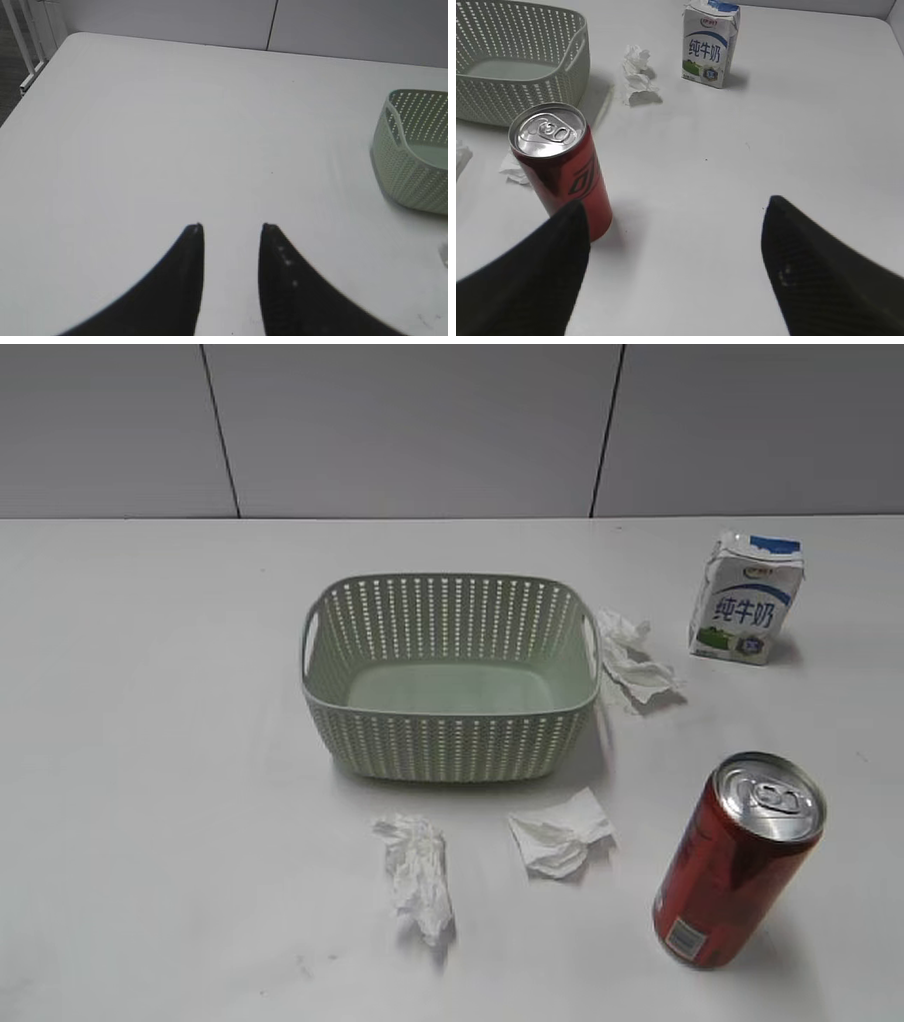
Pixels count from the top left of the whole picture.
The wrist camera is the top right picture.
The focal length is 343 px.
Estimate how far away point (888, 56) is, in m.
0.531
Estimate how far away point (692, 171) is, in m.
0.402
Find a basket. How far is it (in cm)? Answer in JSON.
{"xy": [527, 98], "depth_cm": 37.0}
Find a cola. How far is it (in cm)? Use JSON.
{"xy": [561, 169], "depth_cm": 24.5}
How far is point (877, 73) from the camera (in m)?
0.505
